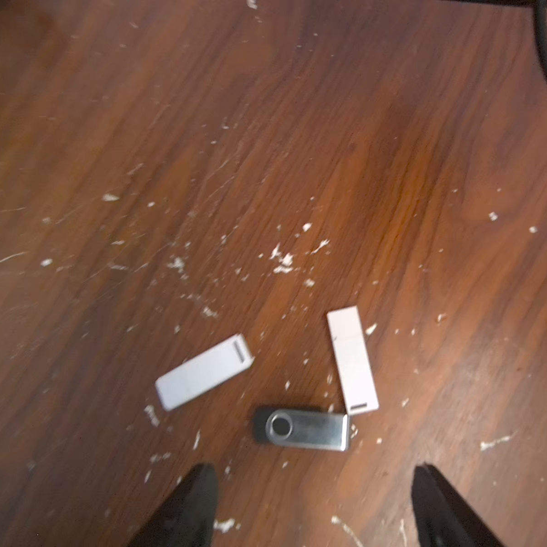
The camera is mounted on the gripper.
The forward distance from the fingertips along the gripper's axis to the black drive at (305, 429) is 5.9 centimeters.
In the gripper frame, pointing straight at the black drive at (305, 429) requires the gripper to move down.
